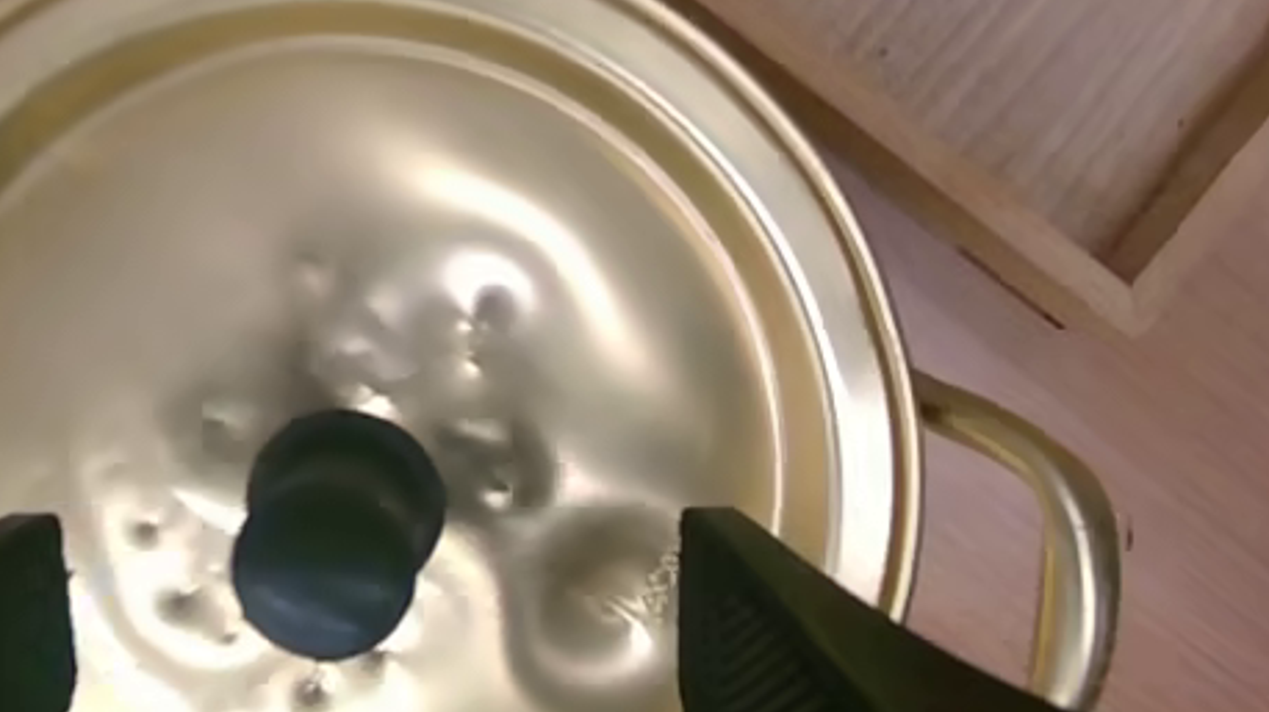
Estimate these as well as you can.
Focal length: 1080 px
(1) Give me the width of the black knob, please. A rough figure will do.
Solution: 24 mm
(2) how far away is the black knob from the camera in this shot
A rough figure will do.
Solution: 130 mm
